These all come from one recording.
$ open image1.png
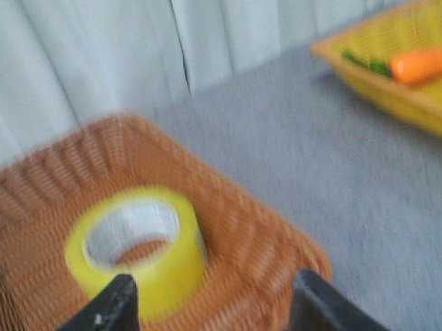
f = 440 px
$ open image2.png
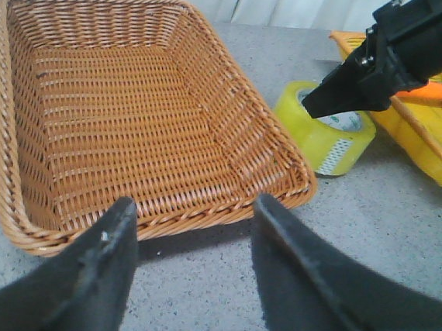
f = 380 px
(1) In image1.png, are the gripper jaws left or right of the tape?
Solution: Right
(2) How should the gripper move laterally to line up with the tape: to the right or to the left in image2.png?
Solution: Right
